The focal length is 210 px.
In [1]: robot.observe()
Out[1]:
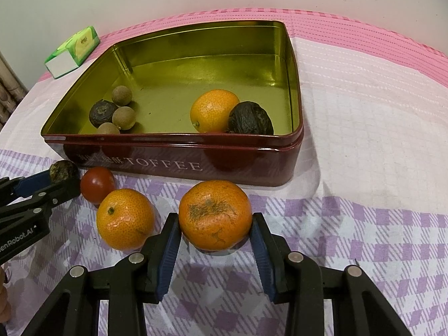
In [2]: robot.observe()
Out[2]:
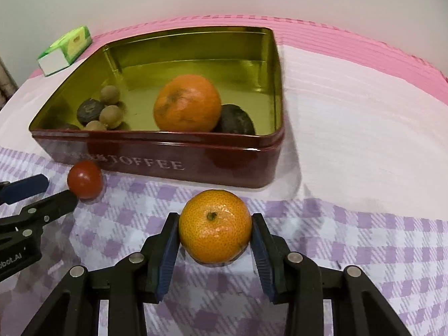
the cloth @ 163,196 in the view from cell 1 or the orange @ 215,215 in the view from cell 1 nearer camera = the orange
